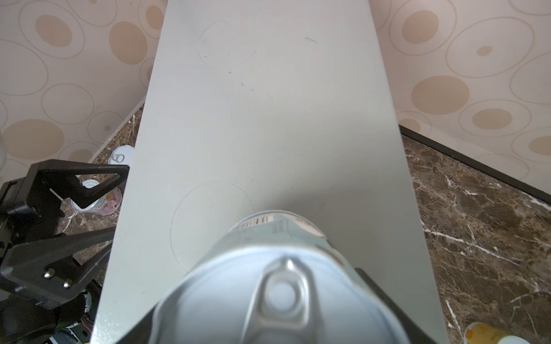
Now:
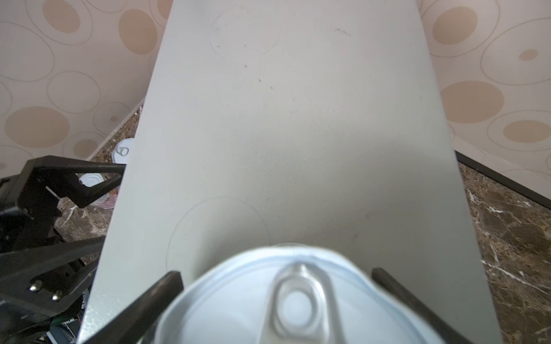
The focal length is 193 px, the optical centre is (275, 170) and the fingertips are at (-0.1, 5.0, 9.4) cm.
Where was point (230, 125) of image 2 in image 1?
[219, 122]
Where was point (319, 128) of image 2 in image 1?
[292, 120]
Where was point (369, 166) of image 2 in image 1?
[334, 149]
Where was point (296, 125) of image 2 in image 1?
[273, 119]
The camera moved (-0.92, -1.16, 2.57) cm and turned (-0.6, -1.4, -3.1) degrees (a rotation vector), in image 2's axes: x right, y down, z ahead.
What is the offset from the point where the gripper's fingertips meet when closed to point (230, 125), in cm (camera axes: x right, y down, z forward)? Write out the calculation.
In image 1: (219, 122)
Lens distortion: small
Without the rotation = (219, 122) rotated by (0.6, 1.4, 3.1) degrees = (227, 117)
Parallax in y = 117 - 125 = -8 px, too small to triangulate
Estimated depth: about 13.5 cm
Right of the camera: about -3.1 cm
Down from the camera: about -3.0 cm
Offset = (right, down, depth) - fingertips = (-3.1, -3.0, 13.5) - (-0.1, 5.0, 9.4) = (-3.0, -8.0, 4.1) cm
Would the fingertips close on that exact spot? no
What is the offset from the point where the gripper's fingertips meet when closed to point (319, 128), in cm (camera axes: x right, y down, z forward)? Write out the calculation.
In image 1: (292, 120)
Lens distortion: small
Without the rotation = (292, 120) rotated by (0.6, 1.4, 3.1) degrees = (300, 119)
Parallax in x = 300 - 319 = -19 px
Pixels from centre = 300 - 275 = 25 px
Depth = (focal length * move right - pixels from centre * move ahead) / parallax = (193 * (-0.92) - 25 * 2.57) / (-19) = (-177.56 - 64.25) / (-19) = -241.81 / (-19) = 12.7 cm
Right of the camera: about 2.9 cm
Down from the camera: about -2.6 cm
Offset = (right, down, depth) - fingertips = (2.9, -2.6, 12.7) - (-0.1, 5.0, 9.4) = (3.0, -7.6, 3.3) cm
Would the fingertips close on that exact spot? no
